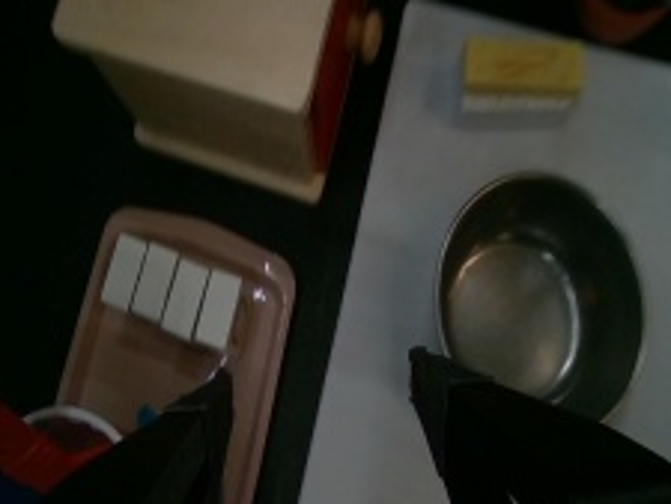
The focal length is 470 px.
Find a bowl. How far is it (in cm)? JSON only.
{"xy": [541, 293], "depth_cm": 30.6}
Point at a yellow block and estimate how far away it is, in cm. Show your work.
Location: (493, 67)
Endpoints: (466, 67), (583, 67)
Apparent size = 583 − 466 = 117 px
Actual size ≈ 7.3 cm
Distance = focal length × actual size / apparent size = 470 × 7.3 / 117 = 29.3 cm
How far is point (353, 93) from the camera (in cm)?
34.6
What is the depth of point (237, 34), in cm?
25.6
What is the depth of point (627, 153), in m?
0.317
